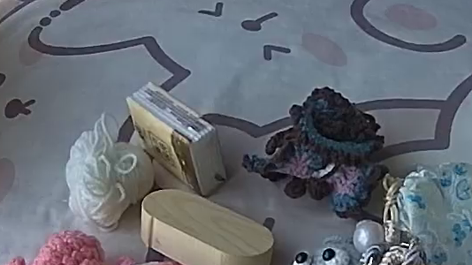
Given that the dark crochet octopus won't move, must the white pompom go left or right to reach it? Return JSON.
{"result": "right"}
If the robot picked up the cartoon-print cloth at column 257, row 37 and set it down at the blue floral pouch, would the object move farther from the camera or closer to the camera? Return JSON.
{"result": "closer"}
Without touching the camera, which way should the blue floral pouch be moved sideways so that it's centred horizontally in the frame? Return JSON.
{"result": "left"}
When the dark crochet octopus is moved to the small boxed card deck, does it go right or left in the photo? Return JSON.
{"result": "left"}
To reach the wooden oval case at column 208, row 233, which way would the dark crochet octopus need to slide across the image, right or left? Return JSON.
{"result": "left"}
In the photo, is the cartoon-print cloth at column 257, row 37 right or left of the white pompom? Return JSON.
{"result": "right"}
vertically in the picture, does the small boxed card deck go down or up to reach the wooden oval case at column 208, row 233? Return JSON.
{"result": "down"}
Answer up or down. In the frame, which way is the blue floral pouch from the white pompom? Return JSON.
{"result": "down"}
